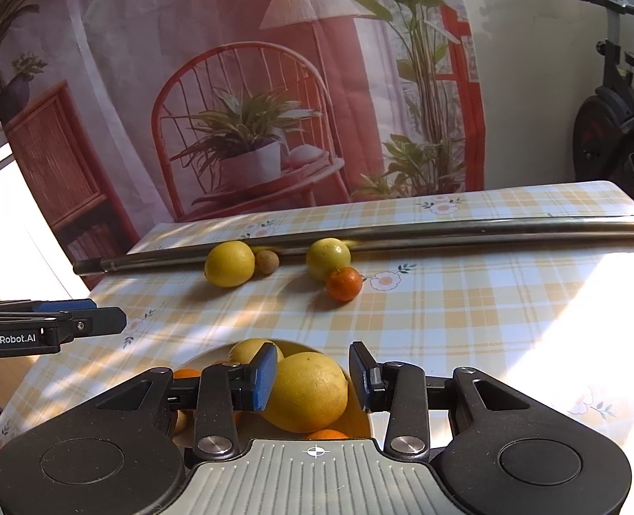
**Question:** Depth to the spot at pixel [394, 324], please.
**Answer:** It's about 28.1 cm away.

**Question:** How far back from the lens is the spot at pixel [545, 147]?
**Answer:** I'd estimate 108.5 cm.

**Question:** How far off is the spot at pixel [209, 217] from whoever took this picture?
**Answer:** Somewhere near 74.4 cm.

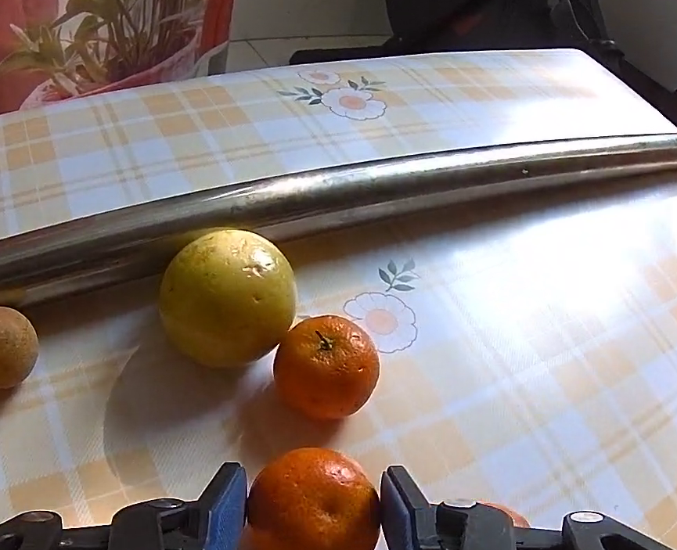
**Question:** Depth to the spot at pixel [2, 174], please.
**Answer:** It's about 24.6 cm away.

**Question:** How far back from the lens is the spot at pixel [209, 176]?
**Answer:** I'd estimate 27.1 cm.

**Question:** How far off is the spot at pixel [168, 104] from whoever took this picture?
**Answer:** Somewhere near 30.9 cm.

